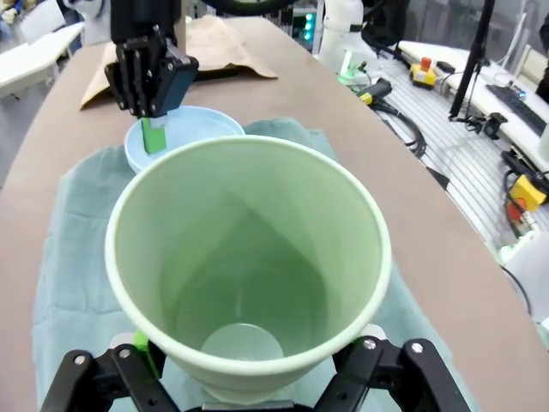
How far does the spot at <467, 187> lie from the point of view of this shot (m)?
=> The spot at <467, 187> sits about 0.579 metres away.
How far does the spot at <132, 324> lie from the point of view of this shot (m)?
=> The spot at <132, 324> sits about 0.229 metres away.
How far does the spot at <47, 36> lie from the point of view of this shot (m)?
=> The spot at <47, 36> sits about 0.996 metres away.
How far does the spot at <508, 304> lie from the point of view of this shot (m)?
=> The spot at <508, 304> sits about 0.251 metres away.
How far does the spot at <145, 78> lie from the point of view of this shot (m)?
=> The spot at <145, 78> sits about 0.257 metres away.
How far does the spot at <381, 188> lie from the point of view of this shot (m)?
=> The spot at <381, 188> sits about 0.356 metres away.
